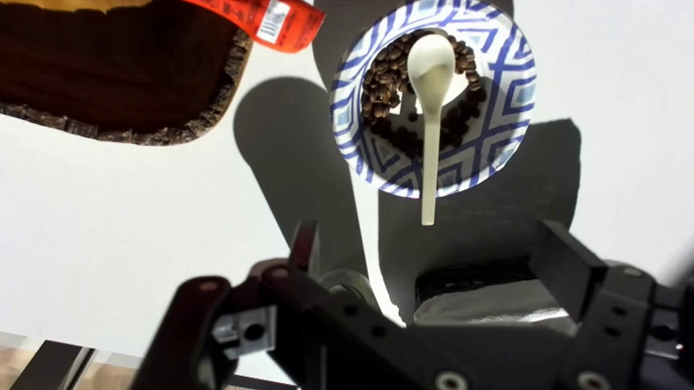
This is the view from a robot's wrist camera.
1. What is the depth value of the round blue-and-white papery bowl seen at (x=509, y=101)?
28.8 cm
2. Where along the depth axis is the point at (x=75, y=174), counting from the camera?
32.3 cm
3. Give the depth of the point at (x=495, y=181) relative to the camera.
35.8 cm
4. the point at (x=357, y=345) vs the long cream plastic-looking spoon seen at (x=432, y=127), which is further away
The long cream plastic-looking spoon seen at (x=432, y=127)
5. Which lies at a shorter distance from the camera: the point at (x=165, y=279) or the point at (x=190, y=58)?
The point at (x=190, y=58)
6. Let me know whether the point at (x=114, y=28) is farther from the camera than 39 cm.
No
